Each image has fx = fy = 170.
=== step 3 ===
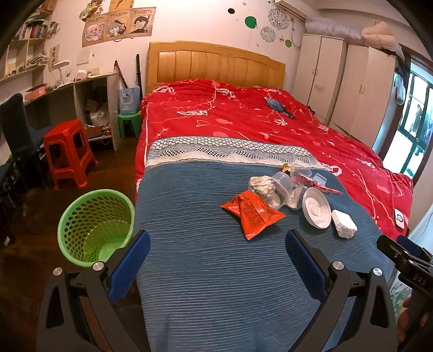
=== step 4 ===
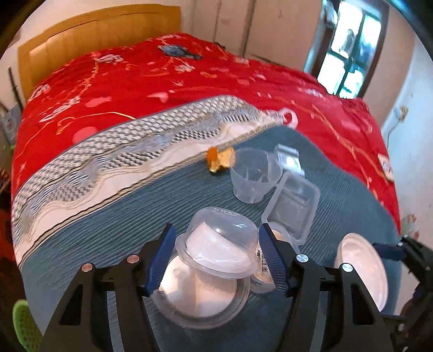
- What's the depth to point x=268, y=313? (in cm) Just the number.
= 12.6
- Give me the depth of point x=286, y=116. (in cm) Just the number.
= 42.4
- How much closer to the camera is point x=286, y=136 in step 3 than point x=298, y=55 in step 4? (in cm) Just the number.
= 35.9
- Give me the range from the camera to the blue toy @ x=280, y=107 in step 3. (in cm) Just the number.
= 130.1
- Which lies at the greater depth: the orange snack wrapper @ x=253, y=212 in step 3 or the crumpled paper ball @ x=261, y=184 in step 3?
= crumpled paper ball
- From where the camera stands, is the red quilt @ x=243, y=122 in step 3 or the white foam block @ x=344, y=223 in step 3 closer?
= white foam block
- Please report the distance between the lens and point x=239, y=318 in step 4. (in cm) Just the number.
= 12.2
